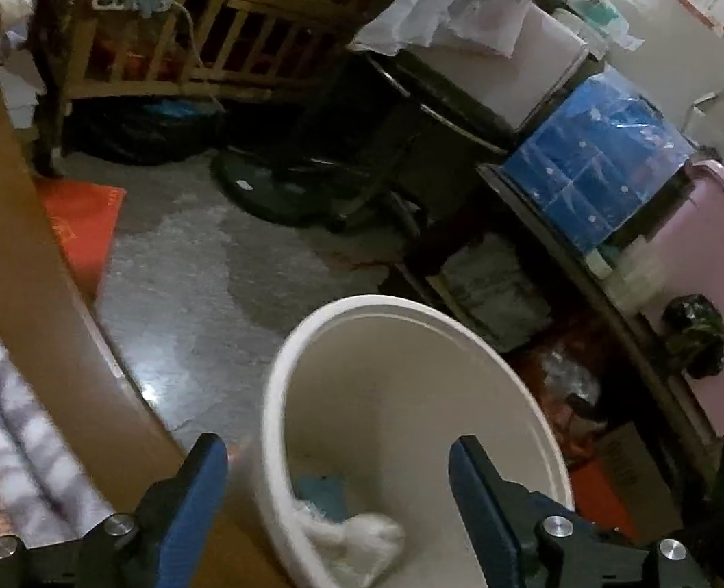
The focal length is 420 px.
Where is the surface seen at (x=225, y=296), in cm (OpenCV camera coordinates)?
(-28.3, 0.1, 84.5)

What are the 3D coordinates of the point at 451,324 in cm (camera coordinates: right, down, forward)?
(7.6, 2.5, 35.1)

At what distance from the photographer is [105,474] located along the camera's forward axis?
5.54 inches

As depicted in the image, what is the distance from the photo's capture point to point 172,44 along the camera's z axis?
770mm

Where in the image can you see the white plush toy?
(354, 541)

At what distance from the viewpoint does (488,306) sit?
0.96 metres

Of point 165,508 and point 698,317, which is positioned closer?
point 165,508

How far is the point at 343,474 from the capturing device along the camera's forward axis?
0.45m

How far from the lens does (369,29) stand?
778mm

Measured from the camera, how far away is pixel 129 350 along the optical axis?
2.144 ft

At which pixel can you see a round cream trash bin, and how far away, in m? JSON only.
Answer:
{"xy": [488, 367], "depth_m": 0.360}

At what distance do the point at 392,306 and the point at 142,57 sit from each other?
862 millimetres

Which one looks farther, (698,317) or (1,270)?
(698,317)

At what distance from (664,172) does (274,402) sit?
895mm

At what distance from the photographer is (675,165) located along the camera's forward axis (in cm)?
68.2

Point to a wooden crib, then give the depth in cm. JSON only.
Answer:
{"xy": [206, 18], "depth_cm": 76.5}

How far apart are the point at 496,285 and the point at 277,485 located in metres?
0.87

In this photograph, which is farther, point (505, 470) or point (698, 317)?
point (698, 317)

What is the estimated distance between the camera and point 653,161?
69.8 cm

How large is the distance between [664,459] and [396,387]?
832 millimetres
